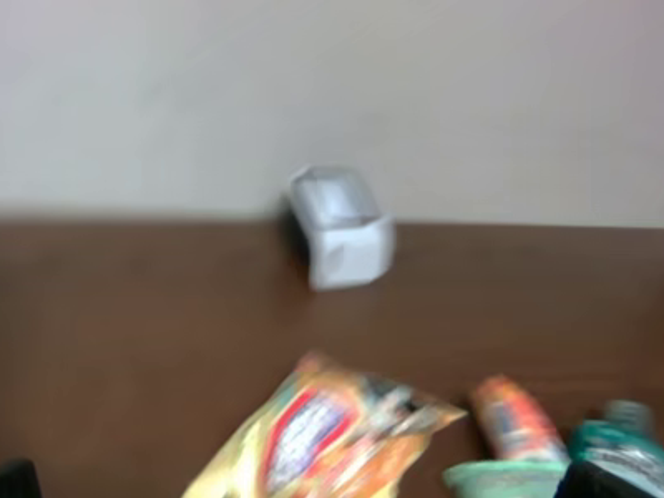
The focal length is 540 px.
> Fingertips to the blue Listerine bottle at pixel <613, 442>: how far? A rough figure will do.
Approximately 40 centimetres.
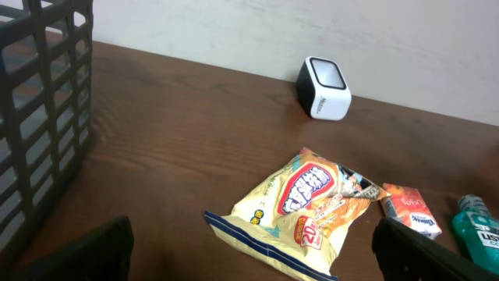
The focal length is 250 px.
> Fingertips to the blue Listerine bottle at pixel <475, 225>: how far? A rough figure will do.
Approximately 37 centimetres.
